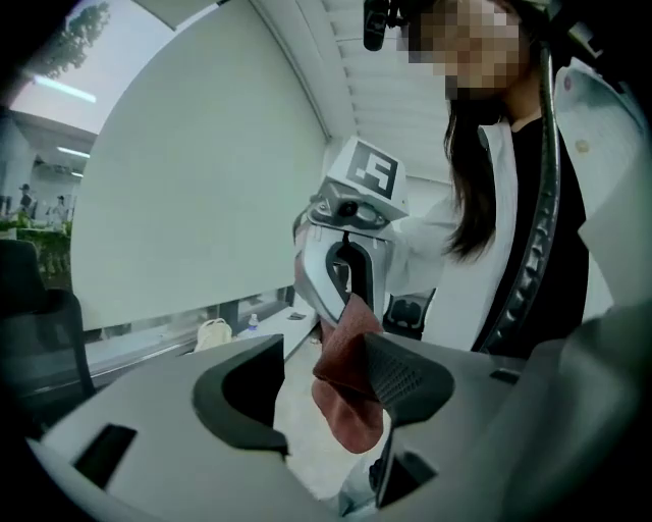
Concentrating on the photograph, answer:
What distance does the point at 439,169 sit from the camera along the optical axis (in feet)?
6.848

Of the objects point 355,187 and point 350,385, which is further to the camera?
point 355,187

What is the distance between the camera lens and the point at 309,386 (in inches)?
41.32

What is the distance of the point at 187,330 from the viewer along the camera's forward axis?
0.760 m

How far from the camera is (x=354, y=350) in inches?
3.89

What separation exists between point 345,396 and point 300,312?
5.569 feet

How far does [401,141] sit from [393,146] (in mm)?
173

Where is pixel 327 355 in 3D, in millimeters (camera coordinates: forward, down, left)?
(94, 64, -2)

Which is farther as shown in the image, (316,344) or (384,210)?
(316,344)

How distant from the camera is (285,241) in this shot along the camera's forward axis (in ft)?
4.090

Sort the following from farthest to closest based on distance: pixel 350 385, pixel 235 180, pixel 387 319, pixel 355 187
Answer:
pixel 387 319 → pixel 235 180 → pixel 355 187 → pixel 350 385

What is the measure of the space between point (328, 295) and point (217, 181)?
0.798 meters

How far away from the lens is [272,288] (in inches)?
45.94

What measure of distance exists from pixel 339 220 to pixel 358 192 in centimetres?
3.2

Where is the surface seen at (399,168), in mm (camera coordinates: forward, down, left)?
(145, -100, -82)

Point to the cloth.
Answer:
(346, 403)

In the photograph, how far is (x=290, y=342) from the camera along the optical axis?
1.321 m

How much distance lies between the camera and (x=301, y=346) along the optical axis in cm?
159.3
